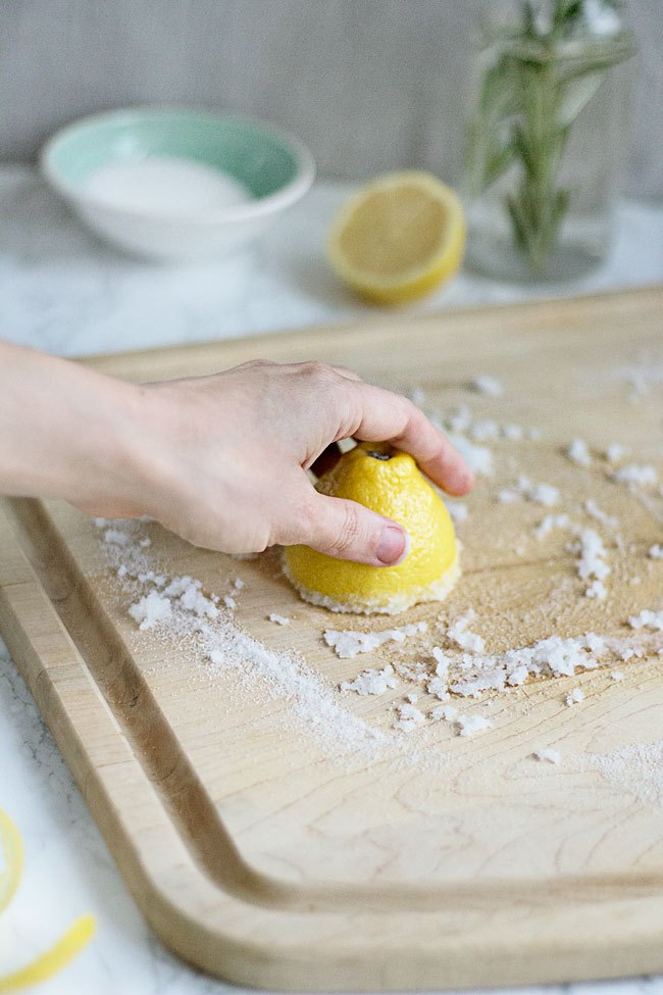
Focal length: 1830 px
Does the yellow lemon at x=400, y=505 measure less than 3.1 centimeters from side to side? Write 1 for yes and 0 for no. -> 0
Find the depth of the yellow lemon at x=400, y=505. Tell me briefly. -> I'd say 63.5 centimeters.
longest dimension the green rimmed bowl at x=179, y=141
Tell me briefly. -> Estimated 12.5 centimeters.
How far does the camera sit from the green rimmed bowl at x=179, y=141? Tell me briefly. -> Somewhere near 86.8 centimeters.
